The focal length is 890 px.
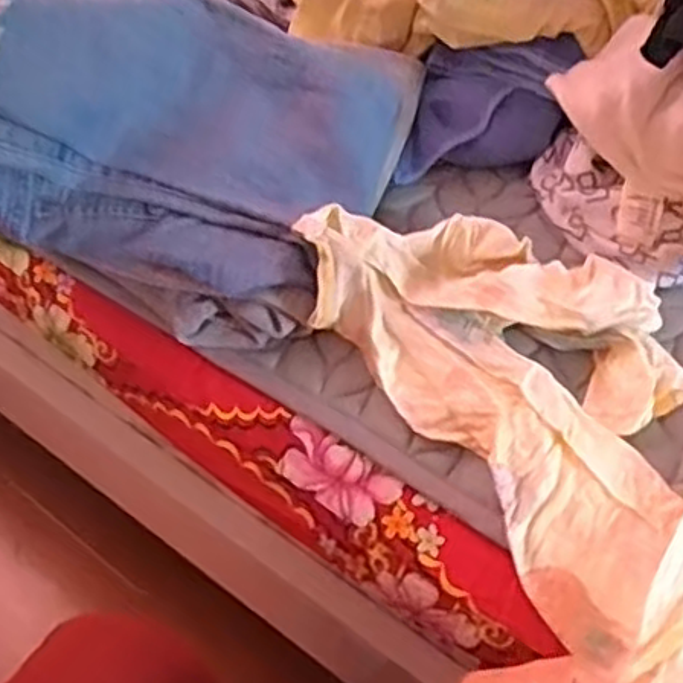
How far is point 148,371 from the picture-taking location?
0.570 metres

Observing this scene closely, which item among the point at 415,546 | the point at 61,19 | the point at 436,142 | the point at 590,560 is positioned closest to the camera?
the point at 590,560

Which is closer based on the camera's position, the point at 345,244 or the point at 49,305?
the point at 345,244

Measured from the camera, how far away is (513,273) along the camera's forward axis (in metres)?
0.511

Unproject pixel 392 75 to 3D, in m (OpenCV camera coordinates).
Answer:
(0.034, -0.177, 0.592)

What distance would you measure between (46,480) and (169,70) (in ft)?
3.626

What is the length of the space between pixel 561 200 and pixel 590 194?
0.023m

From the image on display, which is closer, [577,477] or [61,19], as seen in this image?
[577,477]

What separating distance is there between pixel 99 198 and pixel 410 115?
0.212 m

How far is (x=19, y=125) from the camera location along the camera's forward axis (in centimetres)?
52.4

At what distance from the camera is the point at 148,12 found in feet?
1.863

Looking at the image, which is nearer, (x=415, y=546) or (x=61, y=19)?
(x=415, y=546)

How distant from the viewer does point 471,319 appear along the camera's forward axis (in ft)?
1.670

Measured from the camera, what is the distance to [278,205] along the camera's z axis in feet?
1.778

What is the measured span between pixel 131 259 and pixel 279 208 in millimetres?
101

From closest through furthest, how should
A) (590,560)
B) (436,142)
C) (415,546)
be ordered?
(590,560) < (415,546) < (436,142)

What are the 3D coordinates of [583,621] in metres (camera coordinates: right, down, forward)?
(0.118, 0.136, 0.437)

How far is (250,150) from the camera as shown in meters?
0.565

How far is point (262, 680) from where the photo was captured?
3.829 ft

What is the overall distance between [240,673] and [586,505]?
82.3 cm

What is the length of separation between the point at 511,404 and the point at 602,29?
254 millimetres

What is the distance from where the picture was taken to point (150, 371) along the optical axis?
56.9cm

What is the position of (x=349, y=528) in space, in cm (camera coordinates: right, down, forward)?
(0.5, 10.5, 50.4)
